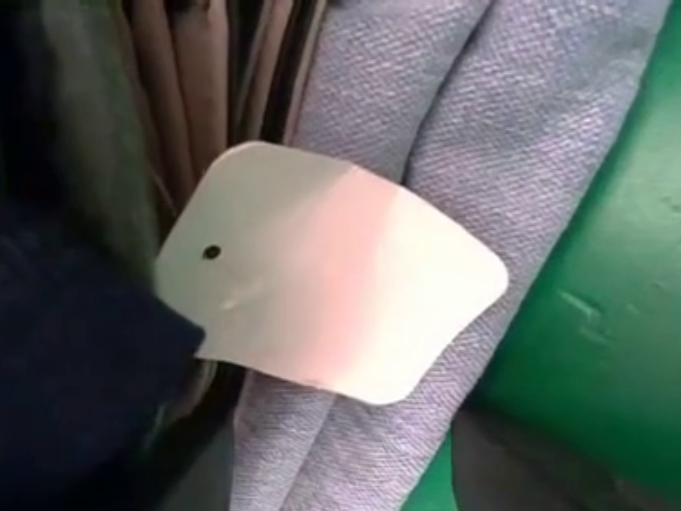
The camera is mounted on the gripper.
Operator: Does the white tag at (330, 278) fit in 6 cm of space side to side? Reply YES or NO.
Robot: YES.
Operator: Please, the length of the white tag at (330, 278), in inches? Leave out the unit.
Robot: 1.9
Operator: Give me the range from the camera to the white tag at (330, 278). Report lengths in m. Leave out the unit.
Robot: 0.091
